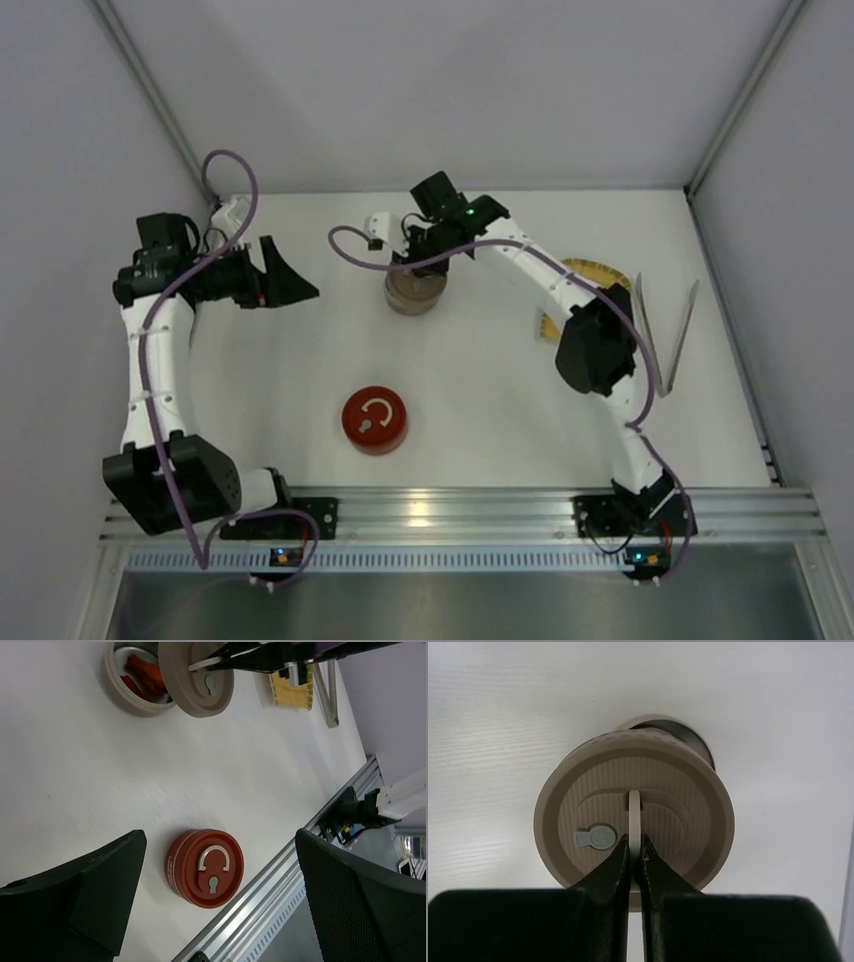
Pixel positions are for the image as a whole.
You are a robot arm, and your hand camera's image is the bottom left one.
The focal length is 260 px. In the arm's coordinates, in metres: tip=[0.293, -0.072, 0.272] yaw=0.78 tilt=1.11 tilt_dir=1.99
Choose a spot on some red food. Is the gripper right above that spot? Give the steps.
Red food: pixel (142, 677)
Going straight down, the gripper lands at: (112, 835)
Offset right in the image ≈ 0.028 m
Offset up in the image ≈ 0.235 m
Image right, in the arm's axes = (cos(yaw), sin(yaw)) = (cos(0.78), sin(0.78)) = (0.711, 0.703)
Image up, in the arm's axes = (-sin(yaw), cos(yaw)) = (-0.703, 0.711)
Move = offset right × image right + offset up × image up = 0.028 × (0.711, 0.703) + 0.235 × (-0.703, 0.711) = (-0.145, 0.187) m
Target = tip + move = (0.293, -0.072) + (-0.145, 0.187) = (0.148, 0.115) m
Length of the move = √((-0.145)² + 0.187²) = 0.237 m
Lined up (within 0.02 m)? 0.237 ≥ 0.02, so no
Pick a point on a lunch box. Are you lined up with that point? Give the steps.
Lunch box: pixel (109, 674)
Going straight down, the gripper lands at: (112, 835)
Offset right in the image ≈ -0.024 m
Offset up in the image ≈ 0.203 m
Image right, in the arm's axes = (cos(yaw), sin(yaw)) = (cos(0.78), sin(0.78)) = (0.711, 0.703)
Image up, in the arm's axes = (-sin(yaw), cos(yaw)) = (-0.703, 0.711)
Move = offset right × image right + offset up × image up = -0.024 × (0.711, 0.703) + 0.203 × (-0.703, 0.711) = (-0.160, 0.127) m
Target = tip + move = (0.293, -0.072) + (-0.160, 0.127) = (0.133, 0.055) m
Length of the move = √((-0.160)² + 0.127²) = 0.204 m
Lined up (within 0.02 m)? 0.204 ≥ 0.02, so no
